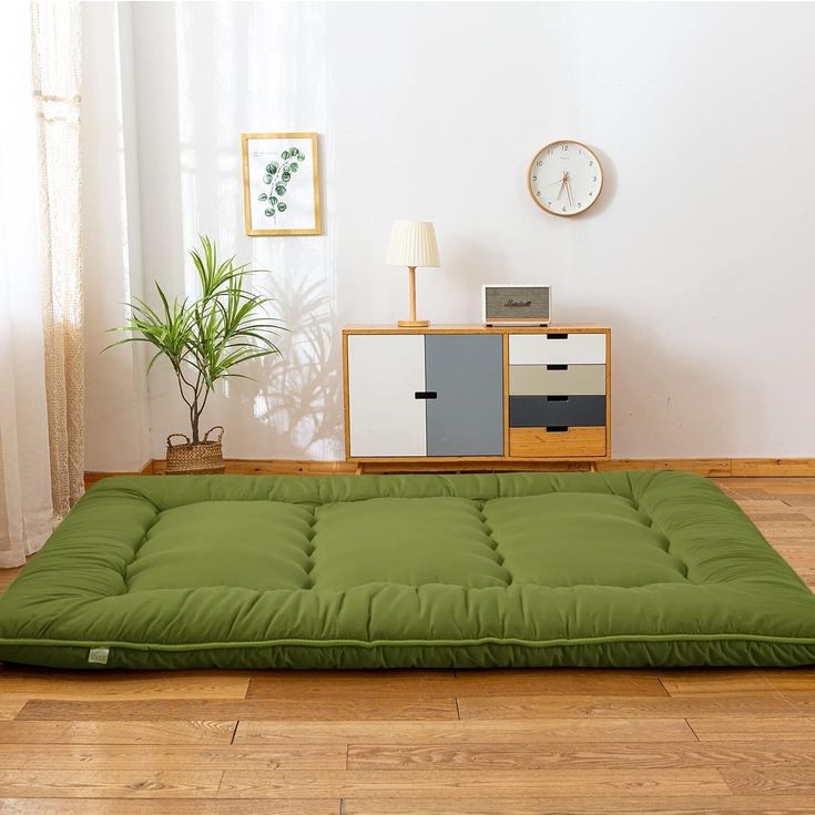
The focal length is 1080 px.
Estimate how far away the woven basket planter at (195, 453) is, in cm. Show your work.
Endpoints: (165, 453), (223, 453)
Actual size ≈ 24.0 cm
Size in pixels = 223 - 165 = 58 px
Depth = focal length * actual size / size in pixels = 1080 * 24.0 / 58 = 446.9 cm
